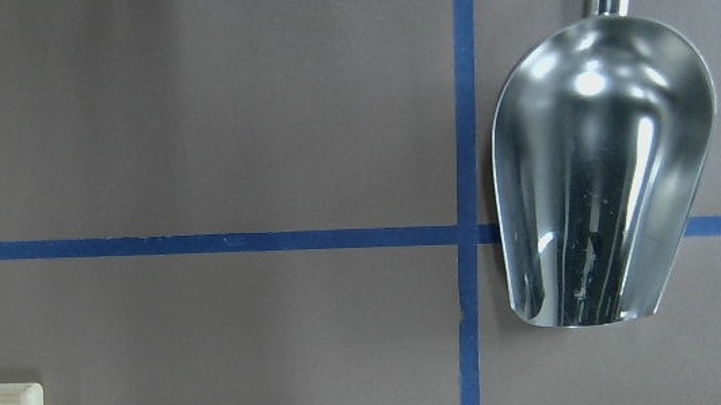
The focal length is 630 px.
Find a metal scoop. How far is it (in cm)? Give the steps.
Position in the image: (595, 165)
Edge pixels: (497, 108), (704, 162)
Apparent span = √((704 - 497)² + (162 - 108)²) = 214 px
Actual span ≈ 9.6 cm
Depth = focal length · actual span / apparent span = 630 · 9.6 / 214 = 28.3 cm
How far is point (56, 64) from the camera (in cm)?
33.3
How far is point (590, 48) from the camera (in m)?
0.277
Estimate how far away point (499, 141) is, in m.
0.293
